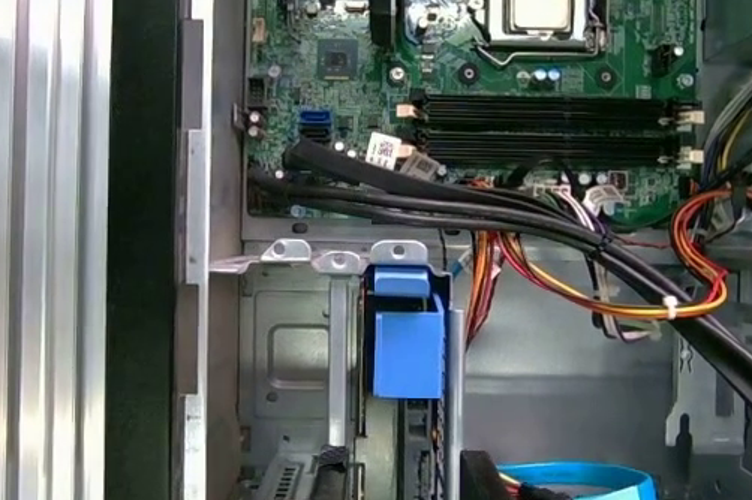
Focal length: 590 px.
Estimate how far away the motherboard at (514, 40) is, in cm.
32.1
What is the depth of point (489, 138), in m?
0.312
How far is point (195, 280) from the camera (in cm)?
16.9
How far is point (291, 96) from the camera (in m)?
0.318
